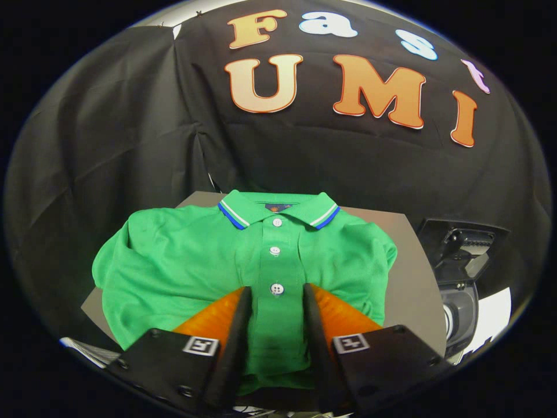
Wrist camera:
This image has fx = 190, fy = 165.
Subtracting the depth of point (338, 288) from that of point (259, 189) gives 81 centimeters.
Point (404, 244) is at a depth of 20 centimeters.
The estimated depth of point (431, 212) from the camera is 71 centimeters.
